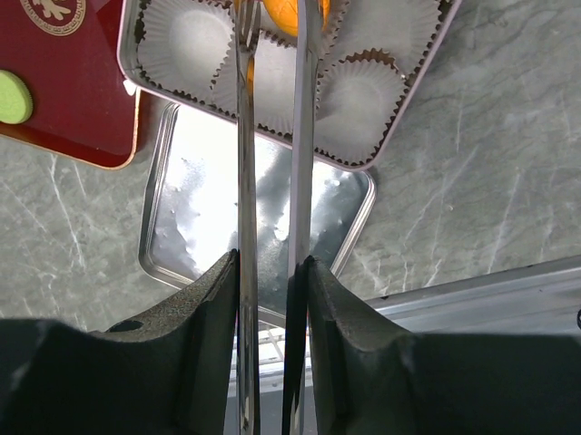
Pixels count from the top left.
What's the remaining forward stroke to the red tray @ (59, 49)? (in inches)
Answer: The remaining forward travel before the fingers are even with the red tray @ (59, 49) is 8.0 inches.
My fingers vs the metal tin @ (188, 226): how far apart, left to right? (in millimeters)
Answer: The sideways correction needed to align the end effector with the metal tin @ (188, 226) is 92 millimeters to the left.
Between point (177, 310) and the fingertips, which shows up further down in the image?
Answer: In the image, point (177, 310) appears further down.
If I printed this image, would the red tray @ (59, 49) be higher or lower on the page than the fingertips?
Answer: In the image, the red tray @ (59, 49) appears higher than the fingertips.
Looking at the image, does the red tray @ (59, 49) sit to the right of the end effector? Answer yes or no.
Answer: no
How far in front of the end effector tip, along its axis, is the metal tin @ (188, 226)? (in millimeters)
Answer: Moving straight along its axis, the tool tip reaches the level of the metal tin @ (188, 226) after 129 millimeters.
